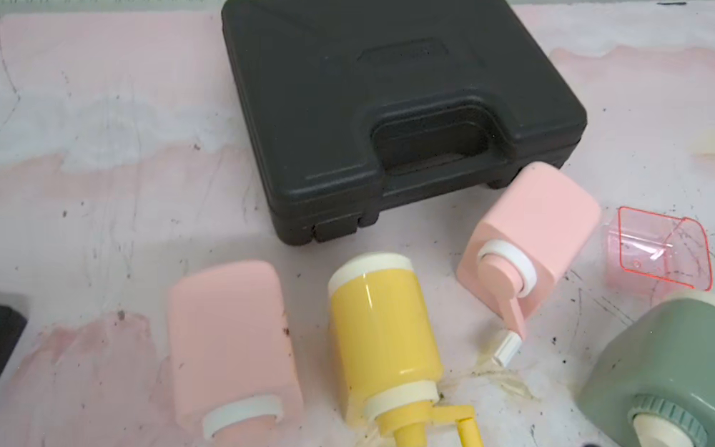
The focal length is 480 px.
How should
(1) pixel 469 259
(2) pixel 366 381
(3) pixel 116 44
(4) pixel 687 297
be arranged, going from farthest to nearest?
1. (3) pixel 116 44
2. (1) pixel 469 259
3. (4) pixel 687 297
4. (2) pixel 366 381

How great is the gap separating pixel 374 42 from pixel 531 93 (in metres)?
0.120

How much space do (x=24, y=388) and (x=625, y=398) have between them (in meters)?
0.327

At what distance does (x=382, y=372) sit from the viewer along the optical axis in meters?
0.220

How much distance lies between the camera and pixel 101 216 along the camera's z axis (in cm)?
34.5

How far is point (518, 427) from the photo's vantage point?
28.5 cm

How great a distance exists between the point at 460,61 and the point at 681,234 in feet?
0.705

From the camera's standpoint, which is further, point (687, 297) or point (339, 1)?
point (339, 1)

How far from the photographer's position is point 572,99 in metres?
0.334

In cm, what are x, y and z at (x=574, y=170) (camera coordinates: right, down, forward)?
(18.1, -4.1, 38.3)

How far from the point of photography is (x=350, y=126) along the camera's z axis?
31.0cm

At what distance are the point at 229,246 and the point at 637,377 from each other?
0.840 ft

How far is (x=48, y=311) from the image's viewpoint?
12.28 inches

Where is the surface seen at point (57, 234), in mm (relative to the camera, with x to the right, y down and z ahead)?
(-196, 6, 338)

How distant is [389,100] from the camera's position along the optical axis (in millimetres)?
322

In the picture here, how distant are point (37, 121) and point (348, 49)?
0.242 metres

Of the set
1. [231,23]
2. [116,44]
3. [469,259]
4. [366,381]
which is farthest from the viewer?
[116,44]

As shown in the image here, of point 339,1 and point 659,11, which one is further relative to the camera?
point 659,11

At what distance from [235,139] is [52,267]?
0.144 metres

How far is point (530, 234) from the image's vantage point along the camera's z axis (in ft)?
0.855

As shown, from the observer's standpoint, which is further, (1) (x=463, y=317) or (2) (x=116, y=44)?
(2) (x=116, y=44)

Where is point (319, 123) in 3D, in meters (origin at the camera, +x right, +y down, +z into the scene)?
(-0.023, -0.061, 0.311)

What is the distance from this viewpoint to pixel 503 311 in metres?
0.282
